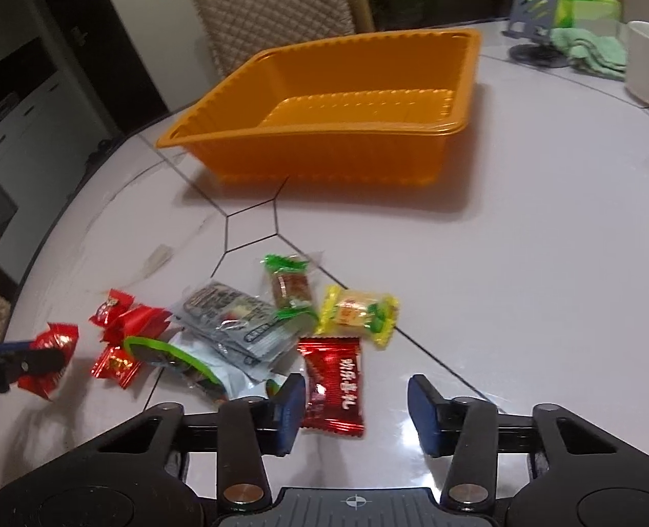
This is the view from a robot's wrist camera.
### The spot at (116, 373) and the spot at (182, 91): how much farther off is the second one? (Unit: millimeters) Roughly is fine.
1079 mm

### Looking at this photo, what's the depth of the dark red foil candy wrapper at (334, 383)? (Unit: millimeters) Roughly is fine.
189 mm

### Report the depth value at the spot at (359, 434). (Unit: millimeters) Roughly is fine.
178 mm

